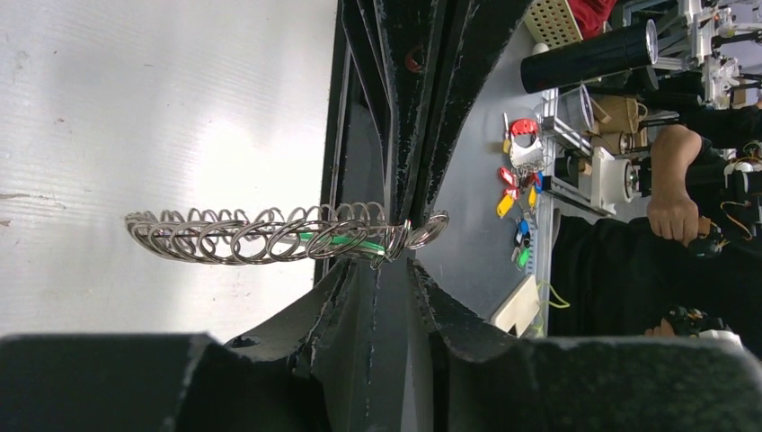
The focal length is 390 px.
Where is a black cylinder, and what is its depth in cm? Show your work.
Pixel: (623, 49)
Opposite edges: (584, 41), (595, 78)
Size in the image = √((595 - 584)² + (78 - 41)²) = 39 px
Actual size ≈ 6.7 cm
Distance = focal length × actual size / size in the image = 390 × 6.7 / 39 = 67.0 cm
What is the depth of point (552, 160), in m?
0.84
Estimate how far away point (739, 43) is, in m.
3.04
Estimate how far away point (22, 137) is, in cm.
24.2
